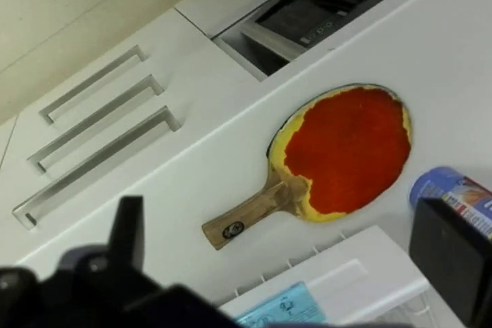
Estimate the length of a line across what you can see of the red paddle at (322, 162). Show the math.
True size ≈ 25.4 cm
Endpoints: (205, 234), (406, 111)
Size in the image = sqrt((406 - 205)^2 + (234 - 111)^2) = 236 px
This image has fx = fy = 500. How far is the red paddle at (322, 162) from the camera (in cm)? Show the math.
Depth = focal length * true size / size in the image = 500 * 25.4 / 236 = 53.8 cm
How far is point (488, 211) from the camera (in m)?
0.494
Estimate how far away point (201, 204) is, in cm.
54.7
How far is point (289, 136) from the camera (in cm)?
52.0
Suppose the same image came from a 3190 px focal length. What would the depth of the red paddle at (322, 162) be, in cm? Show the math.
Depth = focal length * true size / size in the image = 3190 * 25.4 / 236 = 343.3 cm
